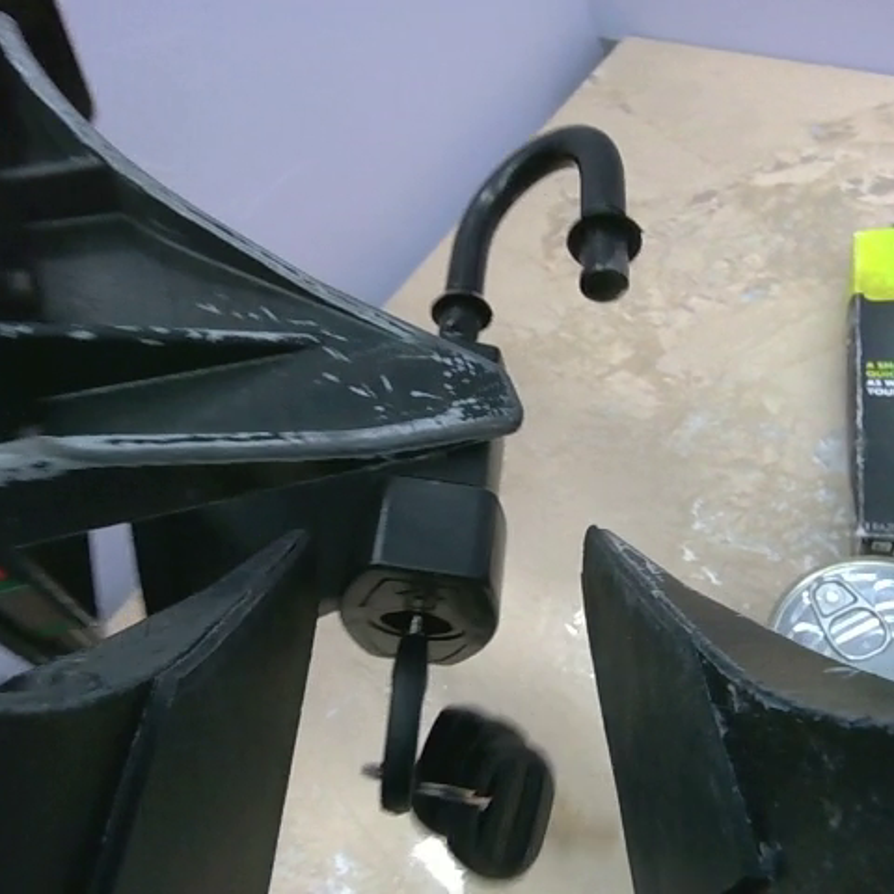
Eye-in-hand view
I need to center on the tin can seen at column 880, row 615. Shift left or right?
right
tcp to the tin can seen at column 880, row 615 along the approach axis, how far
0.041 m
